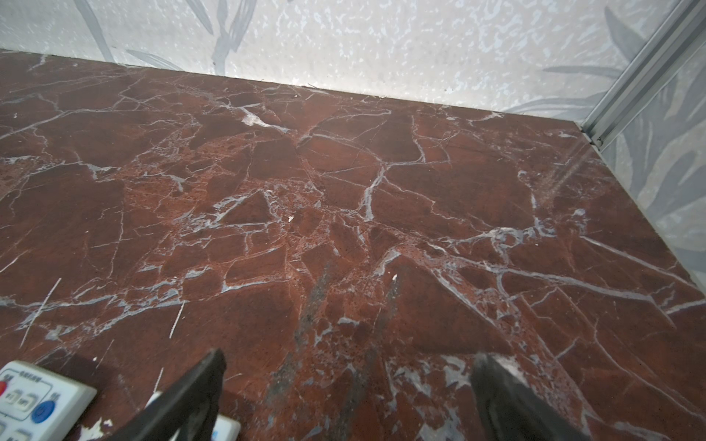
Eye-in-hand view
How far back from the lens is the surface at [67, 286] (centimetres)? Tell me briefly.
Along the camera's viewing axis, the surface at [67, 286] is 17.9 cm out.
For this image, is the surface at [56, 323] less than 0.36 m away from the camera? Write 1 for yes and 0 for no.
1
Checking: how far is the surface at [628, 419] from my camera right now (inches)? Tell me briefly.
The distance between the lens and the surface at [628, 419] is 5.7 in.
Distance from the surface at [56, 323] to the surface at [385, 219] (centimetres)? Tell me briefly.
The 3D distance between the surface at [385, 219] and the surface at [56, 323] comes to 24.6 cm.
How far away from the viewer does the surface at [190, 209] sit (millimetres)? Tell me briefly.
The distance between the lens and the surface at [190, 209] is 226 mm.
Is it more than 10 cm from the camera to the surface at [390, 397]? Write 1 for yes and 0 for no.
1
